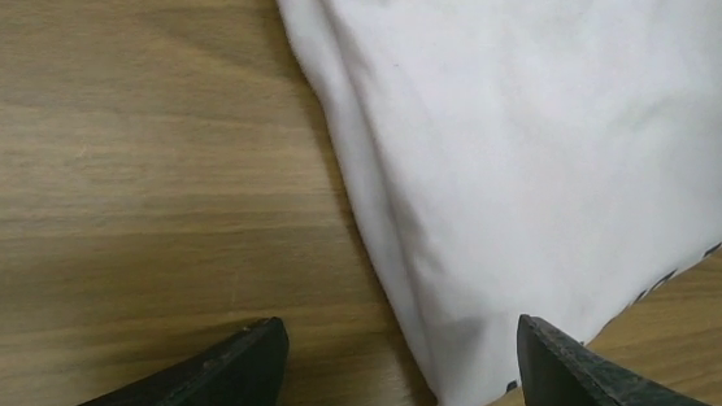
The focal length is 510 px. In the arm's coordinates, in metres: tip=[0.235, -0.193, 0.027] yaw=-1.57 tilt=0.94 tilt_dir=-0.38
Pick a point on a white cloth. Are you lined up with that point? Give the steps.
White cloth: pixel (549, 118)
Spot straight below the gripper: (377, 320)
Error right in the picture ≈ 0.065 m
Error up in the picture ≈ 0.070 m
Picture right, in the arm's axes = (cos(yaw), sin(yaw)) = (cos(-1.57), sin(-1.57)) = (0.001, -1.000)
Picture up, in the arm's axes = (-sin(yaw), cos(yaw)) = (1.000, 0.001)
Move = error right · picture right + error up · picture up = 0.065 · (0.001, -1.000) + 0.070 · (1.000, 0.001) = (0.070, -0.065) m
Target = tip + move = (0.235, -0.193) + (0.070, -0.065) = (0.305, -0.258) m
Length of the move = √(0.070² + (-0.065)²) = 0.096 m
Lined up (within 0.02 m)? 0.096 ≥ 0.02, so no
